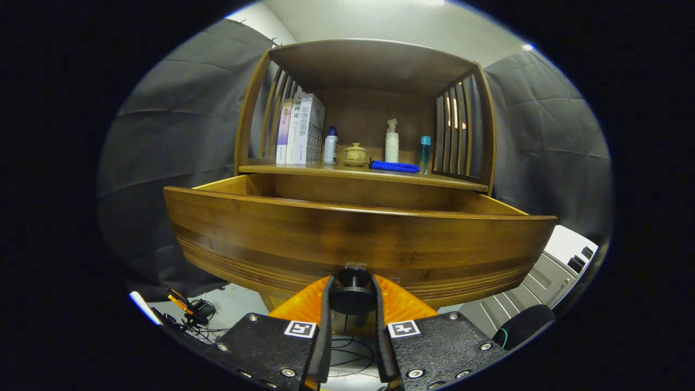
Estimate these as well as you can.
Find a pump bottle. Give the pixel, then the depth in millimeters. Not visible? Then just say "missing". (391, 143), 534 millimetres
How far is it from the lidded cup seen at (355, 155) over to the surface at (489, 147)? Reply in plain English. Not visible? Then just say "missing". Going straight from the lidded cup seen at (355, 155) to the surface at (489, 147) covers 371 millimetres.
